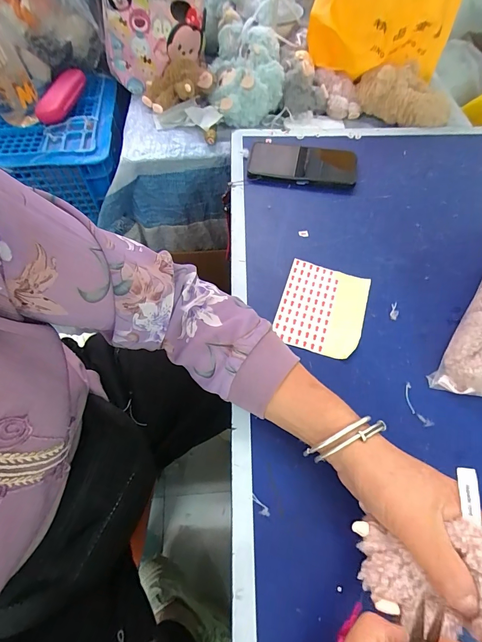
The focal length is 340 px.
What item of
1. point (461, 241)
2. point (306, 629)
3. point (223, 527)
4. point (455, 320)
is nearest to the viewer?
point (306, 629)

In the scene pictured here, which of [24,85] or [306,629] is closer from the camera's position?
[306,629]

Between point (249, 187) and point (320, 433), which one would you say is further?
point (249, 187)

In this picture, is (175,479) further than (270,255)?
Yes

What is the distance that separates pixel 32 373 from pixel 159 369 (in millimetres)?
226

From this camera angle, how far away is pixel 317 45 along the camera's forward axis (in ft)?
2.069

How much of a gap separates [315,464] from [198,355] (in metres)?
0.150

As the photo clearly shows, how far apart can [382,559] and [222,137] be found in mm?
631

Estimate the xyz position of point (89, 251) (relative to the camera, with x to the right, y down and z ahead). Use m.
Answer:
(-0.119, -0.055, 0.265)

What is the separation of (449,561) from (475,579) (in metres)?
0.020

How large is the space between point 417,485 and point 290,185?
1.371 ft

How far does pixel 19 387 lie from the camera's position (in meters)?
0.245

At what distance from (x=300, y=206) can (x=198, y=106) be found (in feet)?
1.031

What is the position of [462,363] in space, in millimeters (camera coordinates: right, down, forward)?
(227, 44, 346)

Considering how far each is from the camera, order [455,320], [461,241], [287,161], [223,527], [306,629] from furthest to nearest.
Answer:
[223,527] → [287,161] → [461,241] → [455,320] → [306,629]

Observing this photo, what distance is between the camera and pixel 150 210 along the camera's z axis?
67.5cm

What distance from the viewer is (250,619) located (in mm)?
268

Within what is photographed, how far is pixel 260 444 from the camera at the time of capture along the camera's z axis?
1.074 ft

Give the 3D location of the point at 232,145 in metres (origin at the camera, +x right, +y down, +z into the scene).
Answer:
(-0.014, -0.291, 0.559)

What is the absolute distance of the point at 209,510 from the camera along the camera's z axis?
0.775m

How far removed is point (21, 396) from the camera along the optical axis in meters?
0.248

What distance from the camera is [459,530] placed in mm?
230

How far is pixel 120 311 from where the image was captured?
29.1 cm
